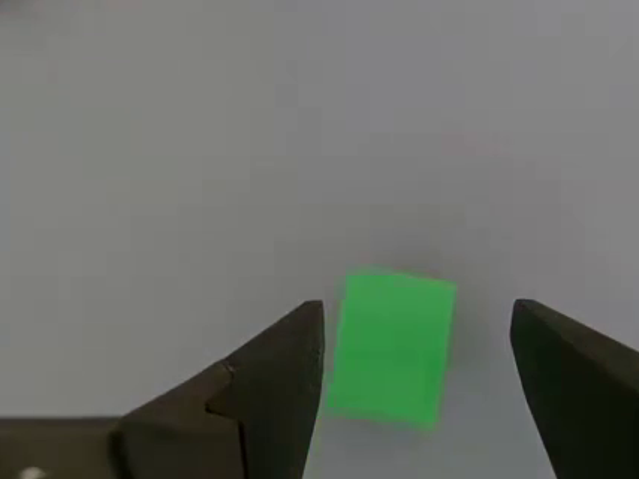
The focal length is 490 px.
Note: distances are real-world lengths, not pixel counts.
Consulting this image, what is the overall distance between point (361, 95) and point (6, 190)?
0.364ft

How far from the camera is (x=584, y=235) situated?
0.133 meters

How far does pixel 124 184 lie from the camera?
0.497 feet

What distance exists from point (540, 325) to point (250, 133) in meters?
0.100

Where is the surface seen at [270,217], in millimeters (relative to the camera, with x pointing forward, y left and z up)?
(145, 14, 6)

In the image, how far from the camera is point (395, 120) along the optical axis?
0.143m

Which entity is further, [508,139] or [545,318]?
[508,139]

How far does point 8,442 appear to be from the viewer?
3.8 centimetres

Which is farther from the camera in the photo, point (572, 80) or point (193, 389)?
point (572, 80)

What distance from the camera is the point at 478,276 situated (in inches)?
5.35

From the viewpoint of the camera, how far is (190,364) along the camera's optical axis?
0.472 ft

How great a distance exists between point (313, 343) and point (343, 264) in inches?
2.05

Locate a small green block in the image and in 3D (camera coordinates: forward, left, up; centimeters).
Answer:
[392, 346], at (11.1, -1.7, -2.5)

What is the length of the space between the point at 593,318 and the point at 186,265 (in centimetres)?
11.9

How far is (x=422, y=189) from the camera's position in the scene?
0.140m

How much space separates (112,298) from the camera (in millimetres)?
149

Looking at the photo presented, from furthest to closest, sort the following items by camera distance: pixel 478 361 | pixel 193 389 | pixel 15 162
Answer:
pixel 15 162
pixel 478 361
pixel 193 389

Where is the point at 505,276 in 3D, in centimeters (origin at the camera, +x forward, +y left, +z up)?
(13.5, -5.4, -1.1)
